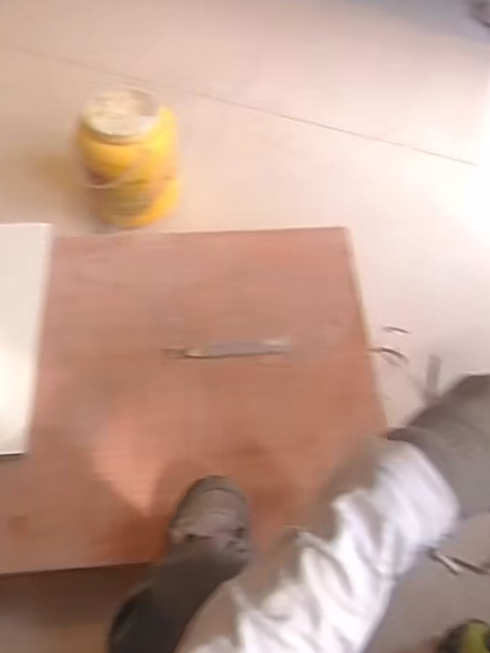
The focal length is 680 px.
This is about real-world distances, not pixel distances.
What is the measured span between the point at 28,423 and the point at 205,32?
1117 mm

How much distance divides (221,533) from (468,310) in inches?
24.95

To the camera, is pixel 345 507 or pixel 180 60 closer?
pixel 345 507

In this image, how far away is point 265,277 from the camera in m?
0.99

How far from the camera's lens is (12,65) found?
1.57m

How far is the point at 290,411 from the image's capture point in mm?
919

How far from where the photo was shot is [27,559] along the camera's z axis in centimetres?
81.9

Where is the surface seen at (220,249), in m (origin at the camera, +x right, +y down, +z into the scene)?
(-0.037, -0.118, 1.020)

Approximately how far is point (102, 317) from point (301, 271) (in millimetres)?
296

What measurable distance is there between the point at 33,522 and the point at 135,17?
4.033 feet

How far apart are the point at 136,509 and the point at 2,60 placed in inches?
46.91

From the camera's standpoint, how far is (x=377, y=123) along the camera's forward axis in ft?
4.75

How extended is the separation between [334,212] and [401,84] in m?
0.37

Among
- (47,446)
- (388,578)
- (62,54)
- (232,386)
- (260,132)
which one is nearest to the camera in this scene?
(388,578)

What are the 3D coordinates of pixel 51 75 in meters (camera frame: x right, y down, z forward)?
(-0.465, -0.603, 1.593)

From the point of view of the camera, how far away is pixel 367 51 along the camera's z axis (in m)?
1.49

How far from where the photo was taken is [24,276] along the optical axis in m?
0.97

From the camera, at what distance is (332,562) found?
0.34m

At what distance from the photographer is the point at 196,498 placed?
30.95 inches

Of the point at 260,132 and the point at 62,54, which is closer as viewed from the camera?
the point at 260,132

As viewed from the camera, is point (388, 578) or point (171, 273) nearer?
point (388, 578)

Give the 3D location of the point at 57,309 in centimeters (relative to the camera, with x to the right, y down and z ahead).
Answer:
(-26.0, -2.4, 94.2)

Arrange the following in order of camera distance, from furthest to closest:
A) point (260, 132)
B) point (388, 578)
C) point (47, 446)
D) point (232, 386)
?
point (260, 132), point (232, 386), point (47, 446), point (388, 578)
